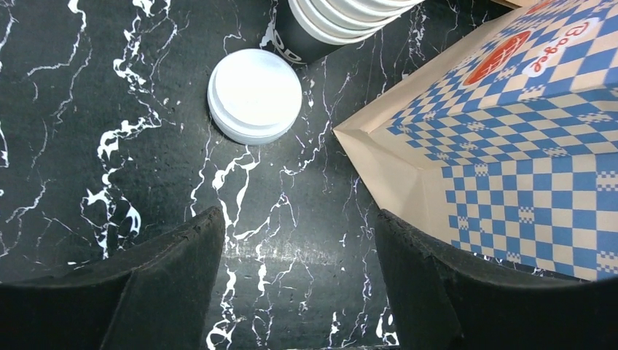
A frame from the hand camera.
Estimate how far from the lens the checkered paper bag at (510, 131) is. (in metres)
0.196 m
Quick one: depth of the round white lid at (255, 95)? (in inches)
11.6 in
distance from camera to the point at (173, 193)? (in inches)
12.3 in
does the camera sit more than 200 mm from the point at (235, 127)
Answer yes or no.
yes
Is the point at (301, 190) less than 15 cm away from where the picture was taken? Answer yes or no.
no
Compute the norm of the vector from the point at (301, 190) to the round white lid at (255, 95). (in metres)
0.118 m
